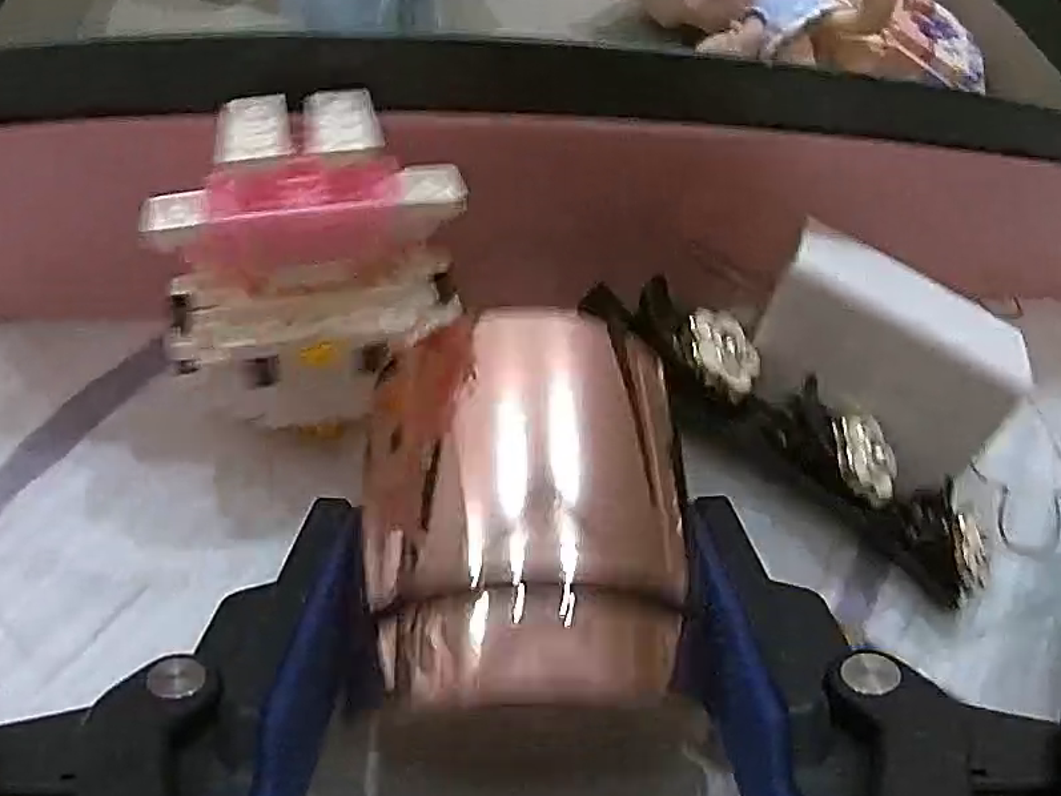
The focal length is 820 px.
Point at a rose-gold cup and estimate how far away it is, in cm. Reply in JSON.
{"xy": [521, 498], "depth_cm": 9.2}
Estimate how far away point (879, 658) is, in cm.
7.6
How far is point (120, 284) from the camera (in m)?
0.137
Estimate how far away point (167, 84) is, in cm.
10.9
